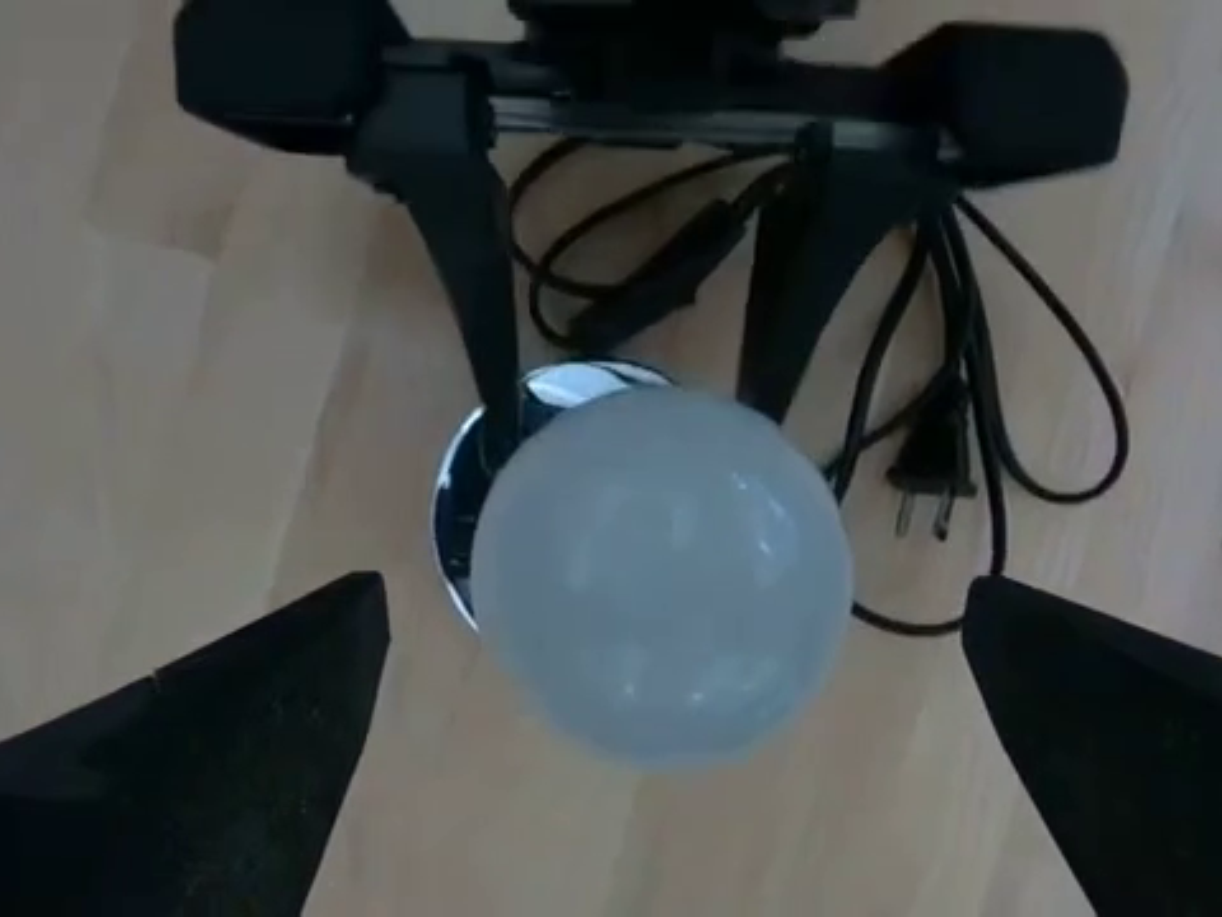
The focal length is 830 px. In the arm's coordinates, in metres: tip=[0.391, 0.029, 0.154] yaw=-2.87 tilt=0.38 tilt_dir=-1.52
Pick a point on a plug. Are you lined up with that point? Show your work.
Plug: at (927, 472)
Spot straight below the gripper: (662, 592)
Gap right in the picture ≈ 0.110 m
Gap up in the picture ≈ 0.018 m
Picture right, in the arm's axes = (cos(yaw), sin(yaw)) = (cos(-2.87), sin(-2.87)) = (-0.963, -0.268)
Picture up, in the arm's axes = (-sin(yaw), cos(yaw)) = (0.268, -0.963)
Move = gap right × picture right + gap up × picture up = 0.110 × (-0.963, -0.268) + 0.018 × (0.268, -0.963) = (-0.101, -0.047) m
New position = tip + move = (0.391, 0.029) + (-0.101, -0.047) = (0.290, -0.018) m
Distance to move = √((-0.101)² + (-0.047)²) = 0.111 m
Lined up (within 0.02 m)? 0.111 ≥ 0.02, so no
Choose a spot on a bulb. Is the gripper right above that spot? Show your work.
Bulb: at (660, 548)
Spot straight below the gripper: (662, 592)
Gap right in the picture ≈ 0.000 m
Gap up in the picture ≈ 0.006 m
Picture right, in the arm's axes = (cos(yaw), sin(yaw)) = (cos(-2.87), sin(-2.87)) = (-0.963, -0.268)
Picture up, in the arm's axes = (-sin(yaw), cos(yaw)) = (0.268, -0.963)
Move = gap right × picture right + gap up × picture up = 0.000 × (-0.963, -0.268) + 0.006 × (0.268, -0.963) = (0.002, -0.006) m
New position = tip + move = (0.391, 0.029) + (0.002, -0.006) = (0.393, 0.023) m
Distance to move = √(0.002² + (-0.006)²) = 0.006 m
Lined up (within 0.02 m)? 0.006 < 0.02, so yes
